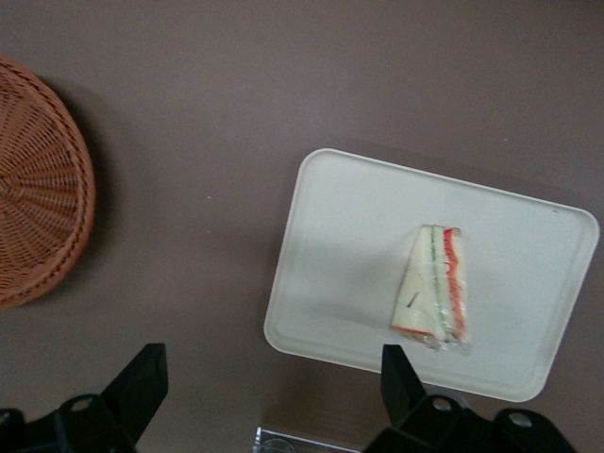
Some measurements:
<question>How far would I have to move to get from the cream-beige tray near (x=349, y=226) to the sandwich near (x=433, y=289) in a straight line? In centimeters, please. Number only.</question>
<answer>13</answer>
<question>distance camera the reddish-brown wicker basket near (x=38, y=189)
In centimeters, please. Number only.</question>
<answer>44</answer>
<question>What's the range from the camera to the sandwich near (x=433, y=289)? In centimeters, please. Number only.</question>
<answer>46</answer>
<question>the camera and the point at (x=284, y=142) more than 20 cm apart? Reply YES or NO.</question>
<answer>YES</answer>
